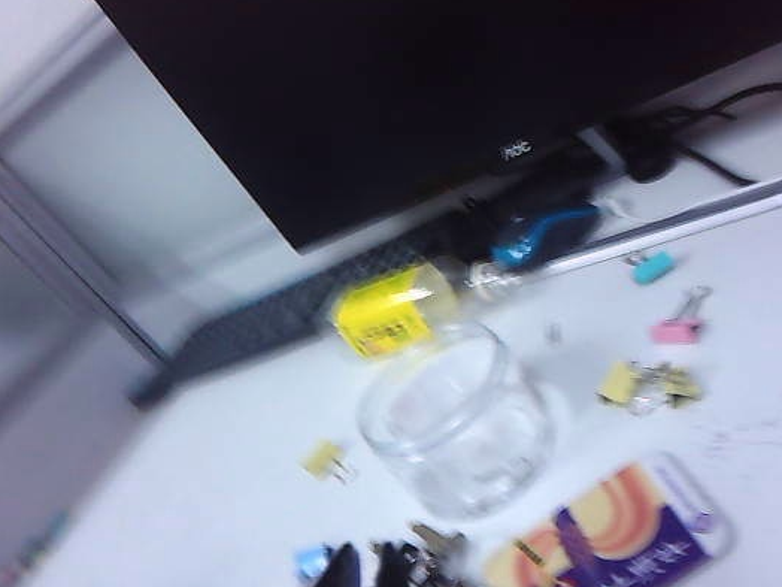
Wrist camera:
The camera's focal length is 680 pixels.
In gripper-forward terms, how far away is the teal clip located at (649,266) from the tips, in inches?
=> 13.3 inches
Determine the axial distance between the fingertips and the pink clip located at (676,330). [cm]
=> 26.6 centimeters
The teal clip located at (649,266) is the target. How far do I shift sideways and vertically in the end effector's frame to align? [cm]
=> right 14.6 centimeters and down 14.5 centimeters
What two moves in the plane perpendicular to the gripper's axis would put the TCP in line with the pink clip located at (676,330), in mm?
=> right 144 millimeters and down 147 millimeters
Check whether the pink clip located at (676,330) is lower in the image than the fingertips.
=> no
